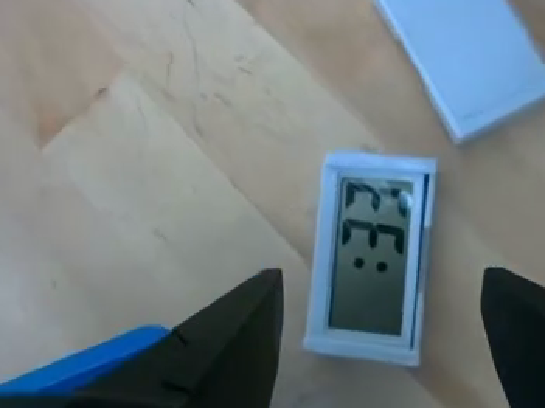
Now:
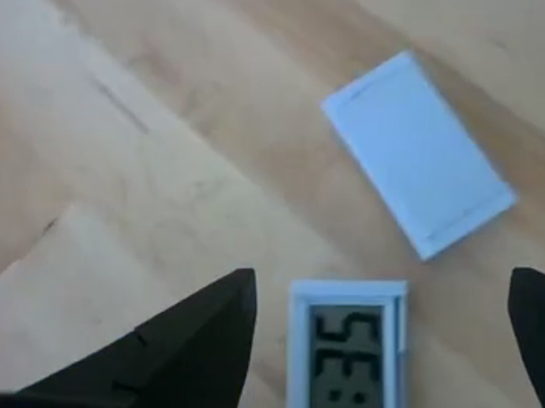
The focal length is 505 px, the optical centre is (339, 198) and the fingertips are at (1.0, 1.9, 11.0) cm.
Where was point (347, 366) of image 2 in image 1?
[372, 237]
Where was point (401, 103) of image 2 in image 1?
out of view
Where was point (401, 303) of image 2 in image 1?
[430, 180]
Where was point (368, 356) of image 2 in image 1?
[394, 229]
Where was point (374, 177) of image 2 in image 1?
[415, 56]
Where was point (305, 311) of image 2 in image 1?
[336, 183]
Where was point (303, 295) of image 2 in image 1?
[335, 168]
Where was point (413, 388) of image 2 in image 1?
[435, 266]
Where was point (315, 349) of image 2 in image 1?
[344, 219]
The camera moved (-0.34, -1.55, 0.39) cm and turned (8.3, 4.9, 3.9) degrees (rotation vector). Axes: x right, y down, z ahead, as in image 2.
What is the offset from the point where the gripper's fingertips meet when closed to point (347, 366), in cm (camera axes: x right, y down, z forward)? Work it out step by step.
Same point in image 1: (372, 237)
Lens distortion: small
Without the rotation = (372, 237) rotated by (-8.3, -4.9, -3.9) degrees = (334, 311)
Parallax in y = 311 - 366 = -55 px
Pixels from centre = 311 - 198 = 113 px
Depth = (focal length * move down - pixels from centre * move ahead) / parallax = (505 * (-1.55) - 113 * 0.39) / (-55) = (-782.75 - 44.07) / (-55) = -826.82 / (-55) = 15.0 cm
Right of the camera = (x - centre x) * depth / focal length = (347 - 339) * 15.0 / 505 = 0.2 cm
Down from the camera = (y - centre y) * depth / focal length = (366 - 198) * 15.0 / 505 = 5.0 cm
From the fingertips = (right, down, depth) - fingertips = (0.2, 5.0, 15.0) - (1.0, 1.9, 11.0) = (-0.8, 3.1, 4.0) cm
If I closed now, would that point be between the fingertips? no
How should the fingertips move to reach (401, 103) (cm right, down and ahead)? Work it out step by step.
Same point in image 1: out of view, so can't triangulate
Estimated depth ≈ 15.8 cm
Right of the camera = (x - centre x) * depth / focal length = (401 - 339) * 15.8 / 505 = 1.9 cm
Down from the camera = (y - centre y) * depth / focal length = (103 - 198) * 15.8 / 505 = -3.0 cm
From the fingertips = (right, down, depth) - fingertips = (1.9, -3.0, 15.8) - (1.0, 1.9, 11.0) = (0.9, -4.9, 4.8) cm
If I closed now, would that point be between the fingertips? no
